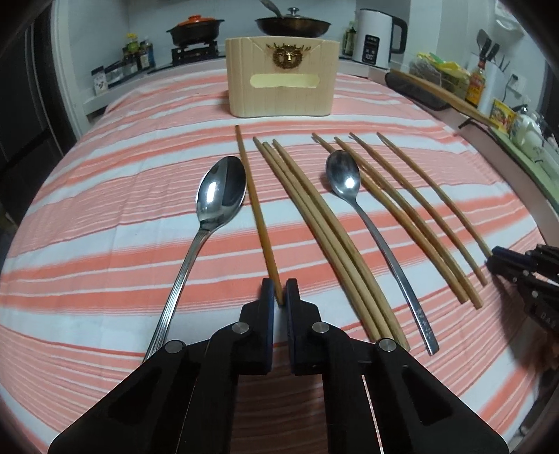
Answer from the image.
Out of the holder at <281, 101> and the chopstick at <257, 206>, which one is the farther away?

holder

Where along the depth axis is the surface at <248, 316>, counting from the camera? Use inches. Number only.

3.6

Check whether the distance from the camera to the surface at <423, 184> exceeds 3 inches. Reply YES or NO.

YES

What distance separates the surface at <379, 287> from the camera? Use inches. Number only.

4.8

What is the depth value of the surface at <259, 382>? Use inches. Number only.

3.5

How distant is the chopstick at <257, 206> from the surface at <379, 287>? Use inches. Number only.

4.1

